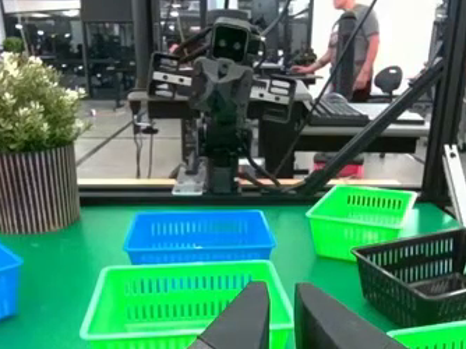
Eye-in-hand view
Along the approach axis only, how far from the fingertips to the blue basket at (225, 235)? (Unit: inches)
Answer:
16.5
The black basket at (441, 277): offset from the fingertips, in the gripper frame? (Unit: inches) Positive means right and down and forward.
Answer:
[8.4, 6.4, 14.0]
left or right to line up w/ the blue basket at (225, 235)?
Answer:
left
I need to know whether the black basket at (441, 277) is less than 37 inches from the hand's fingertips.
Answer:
yes
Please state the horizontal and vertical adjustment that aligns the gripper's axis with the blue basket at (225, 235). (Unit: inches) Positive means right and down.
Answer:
[-1.1, 5.4]
